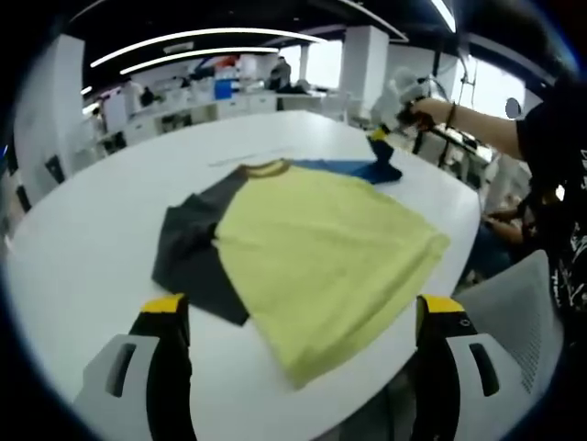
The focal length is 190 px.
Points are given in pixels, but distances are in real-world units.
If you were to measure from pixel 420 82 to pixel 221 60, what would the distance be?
243.99 inches

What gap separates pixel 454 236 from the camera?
317 millimetres

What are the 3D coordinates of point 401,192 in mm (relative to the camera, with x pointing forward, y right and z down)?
(433, 248, -59)

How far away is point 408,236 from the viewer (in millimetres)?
307

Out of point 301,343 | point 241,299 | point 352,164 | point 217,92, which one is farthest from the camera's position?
point 217,92

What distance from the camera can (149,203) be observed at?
33.9 cm

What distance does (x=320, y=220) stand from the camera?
1.075ft

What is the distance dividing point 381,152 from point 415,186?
0.140 meters

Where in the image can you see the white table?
[83, 267]

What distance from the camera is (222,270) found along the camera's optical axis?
0.770ft

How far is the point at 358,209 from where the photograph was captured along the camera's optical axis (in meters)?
0.361

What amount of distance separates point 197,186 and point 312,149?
0.368 meters

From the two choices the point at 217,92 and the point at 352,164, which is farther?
the point at 217,92

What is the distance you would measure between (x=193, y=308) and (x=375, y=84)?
480.0 cm

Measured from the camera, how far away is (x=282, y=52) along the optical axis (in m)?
4.430

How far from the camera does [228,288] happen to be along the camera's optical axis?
21.7 centimetres

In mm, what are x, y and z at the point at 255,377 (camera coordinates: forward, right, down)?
(142, -45, 160)

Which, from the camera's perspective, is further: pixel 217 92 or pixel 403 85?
pixel 217 92
